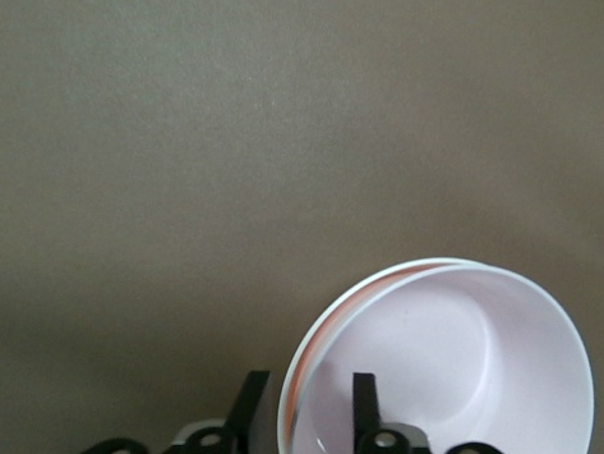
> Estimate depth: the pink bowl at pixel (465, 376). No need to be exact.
around 22 cm
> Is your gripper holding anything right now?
My fingers are apart on either side of a container's rim, and they don't appear to be closed on it.
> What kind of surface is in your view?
It is a plain, brownish surface with no clear pattern.
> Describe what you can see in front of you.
I see round, pale bowl-like containers nested together at the lower right, with a peach-orange band showing between their rims. The two black fingers of my gripper reach in from the bottom edge, and the rest of the view is a plain brownish surface.
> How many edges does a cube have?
Twelve edges
